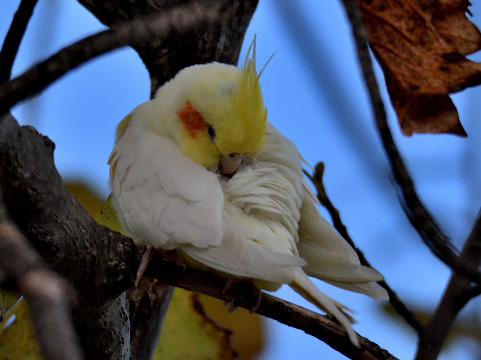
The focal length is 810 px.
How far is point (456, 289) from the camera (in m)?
0.236
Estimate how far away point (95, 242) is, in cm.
31.3
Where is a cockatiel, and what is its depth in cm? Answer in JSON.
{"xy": [228, 187], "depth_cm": 35.2}
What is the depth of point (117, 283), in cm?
32.9
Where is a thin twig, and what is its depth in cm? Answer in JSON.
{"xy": [361, 256], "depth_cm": 34.0}
